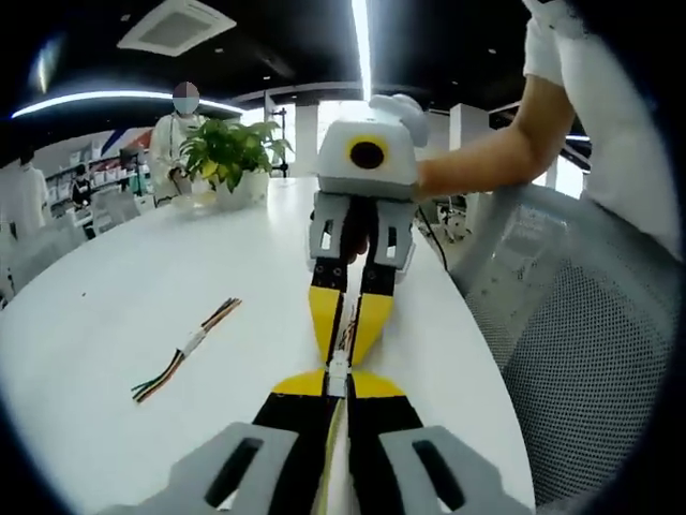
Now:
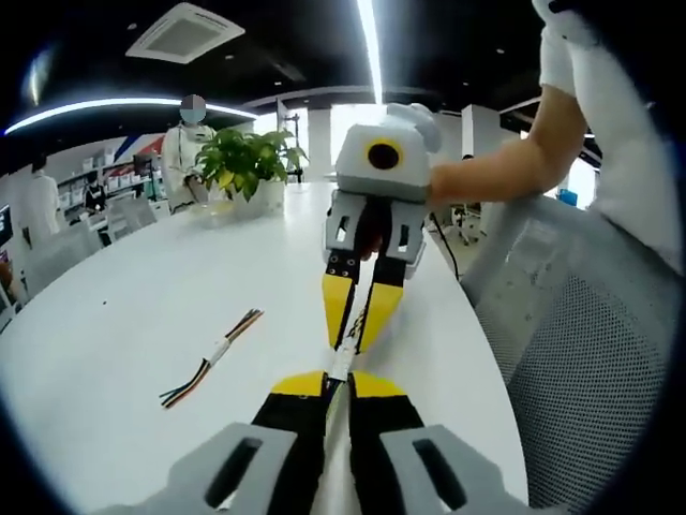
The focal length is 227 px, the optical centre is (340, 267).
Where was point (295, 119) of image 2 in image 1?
[282, 114]
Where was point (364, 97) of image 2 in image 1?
[352, 93]
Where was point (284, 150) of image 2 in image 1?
[270, 141]
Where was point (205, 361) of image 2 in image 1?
[178, 351]
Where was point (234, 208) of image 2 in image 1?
[217, 200]
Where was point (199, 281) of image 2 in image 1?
[179, 272]
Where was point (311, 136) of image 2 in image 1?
[297, 132]
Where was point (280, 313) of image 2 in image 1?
[259, 303]
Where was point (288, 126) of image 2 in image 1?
[275, 120]
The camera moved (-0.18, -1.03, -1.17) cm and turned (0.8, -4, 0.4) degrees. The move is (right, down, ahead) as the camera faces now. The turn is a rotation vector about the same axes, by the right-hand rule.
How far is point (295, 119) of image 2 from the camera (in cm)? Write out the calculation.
Same point in image 1: (282, 114)
Lens distortion: too large to triangulate
Depth ≈ 187.8 cm
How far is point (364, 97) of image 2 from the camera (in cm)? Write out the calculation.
Same point in image 1: (352, 93)
Lens distortion: too large to triangulate
Depth ≈ 424.7 cm
